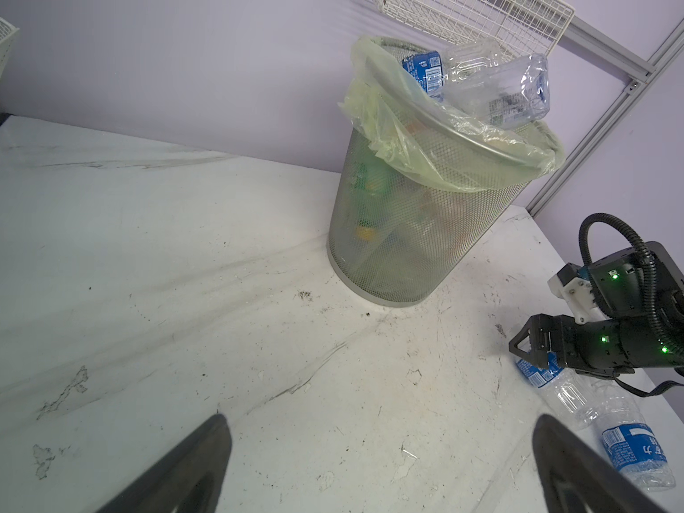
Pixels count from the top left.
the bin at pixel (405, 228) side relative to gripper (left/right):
right
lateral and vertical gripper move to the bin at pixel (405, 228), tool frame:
1 inch right; 2 inches down
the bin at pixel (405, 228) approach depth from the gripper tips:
11 inches
